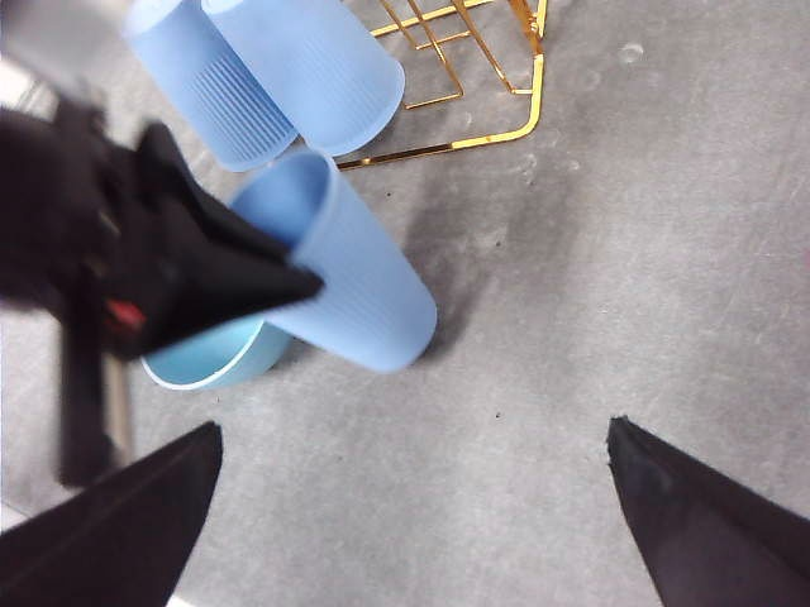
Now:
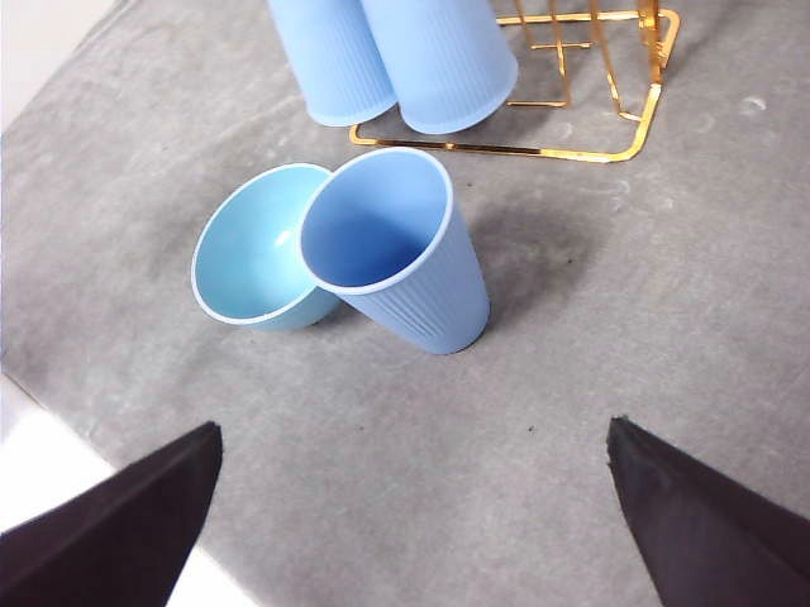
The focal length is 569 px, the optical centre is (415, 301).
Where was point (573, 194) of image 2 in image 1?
[487, 178]
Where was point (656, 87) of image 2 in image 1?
[539, 57]
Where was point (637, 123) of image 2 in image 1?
[530, 96]
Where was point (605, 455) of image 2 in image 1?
[572, 422]
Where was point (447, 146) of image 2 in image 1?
[363, 162]
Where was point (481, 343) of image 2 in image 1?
[434, 344]
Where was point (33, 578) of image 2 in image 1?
on the gripper
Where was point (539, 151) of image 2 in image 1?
[448, 145]
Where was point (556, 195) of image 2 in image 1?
[471, 183]
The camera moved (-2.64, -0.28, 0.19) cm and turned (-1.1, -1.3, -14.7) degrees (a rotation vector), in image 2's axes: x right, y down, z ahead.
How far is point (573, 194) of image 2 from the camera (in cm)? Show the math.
In image 1: (487, 178)
Lens distortion: small
With the camera's turn undone = (487, 178) rotated by (1.1, 1.3, 14.7) degrees = (531, 190)
Disparity in x = 531 − 573 = -42 px
Pixels from centre = 531 − 415 = 116 px
Depth = (focal length × move right − pixels from centre × move ahead) ÷ disparity = (569 × (-2.64) − 116 × 0.19) ÷ (-42) = (-1502.16 − 22.04) ÷ (-42) = -1524.2 ÷ (-42) = 36.3 cm
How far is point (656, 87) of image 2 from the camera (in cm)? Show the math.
In image 1: (539, 57)
Lens distortion: small
With the camera's turn undone = (539, 57) rotated by (1.1, 1.3, 14.7) degrees = (614, 84)
Disparity in x = 614 − 656 = -42 px
Pixels from centre = 614 − 415 = 199 px
Depth = (focal length × move right − pixels from centre × move ahead) ÷ disparity = (569 × (-2.64) − 199 × 0.19) ÷ (-42) = (-1502.16 − 37.81) ÷ (-42) = -1539.97 ÷ (-42) = 36.7 cm
